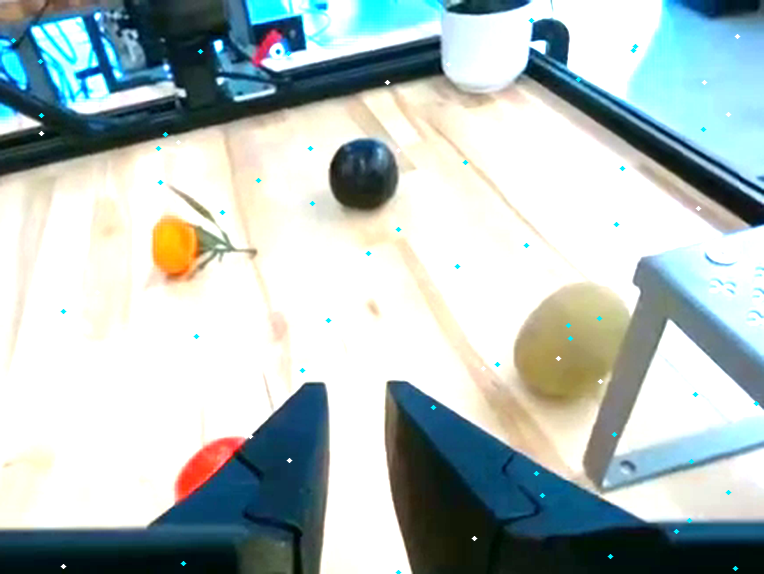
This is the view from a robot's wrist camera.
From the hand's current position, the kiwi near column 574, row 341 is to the right.
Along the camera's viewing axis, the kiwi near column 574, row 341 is 299 mm out.
